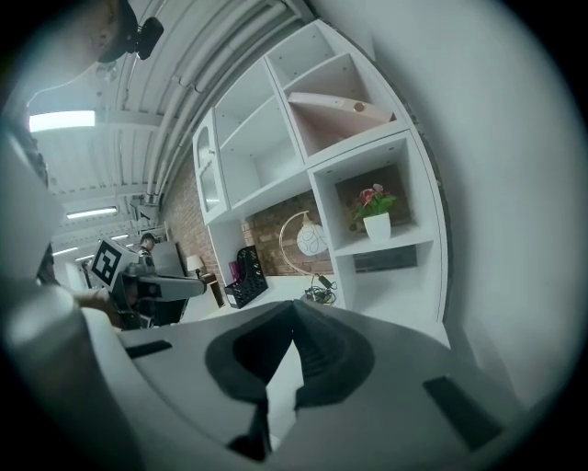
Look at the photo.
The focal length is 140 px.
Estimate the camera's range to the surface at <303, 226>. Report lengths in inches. 22.5 inches, roughly.
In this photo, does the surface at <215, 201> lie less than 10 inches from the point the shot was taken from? No.
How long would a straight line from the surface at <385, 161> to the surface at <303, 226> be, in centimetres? 39.0 centimetres
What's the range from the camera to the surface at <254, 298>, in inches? It's 30.7 inches away.
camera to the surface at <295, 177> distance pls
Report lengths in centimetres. 42.3 centimetres or so.
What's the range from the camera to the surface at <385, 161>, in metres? It's 0.384 metres away.
